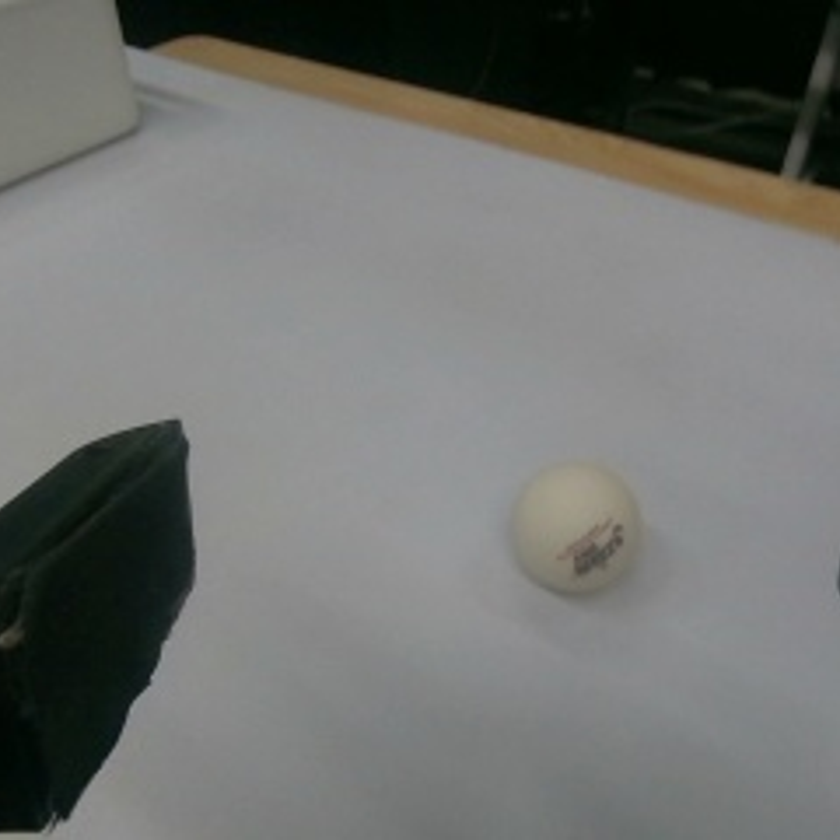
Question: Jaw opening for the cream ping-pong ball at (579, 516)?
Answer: 0.037 meters

